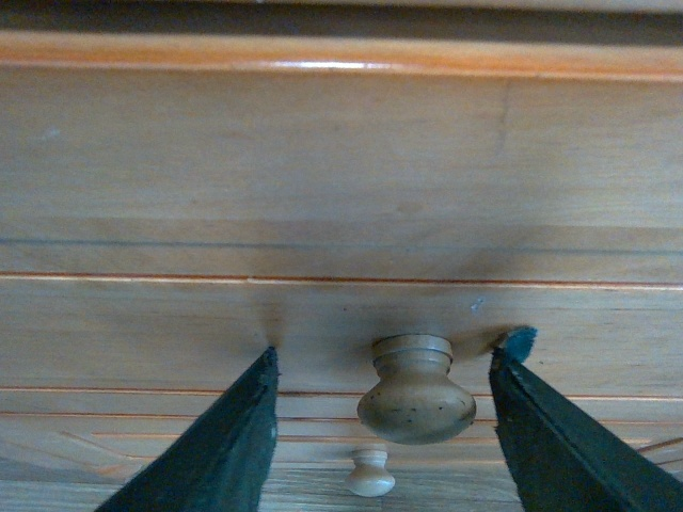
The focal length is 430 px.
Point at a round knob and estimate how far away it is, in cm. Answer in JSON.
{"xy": [416, 405], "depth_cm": 8.3}
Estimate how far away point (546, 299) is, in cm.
7.9
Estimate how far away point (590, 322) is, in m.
0.087
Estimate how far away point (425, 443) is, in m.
0.092
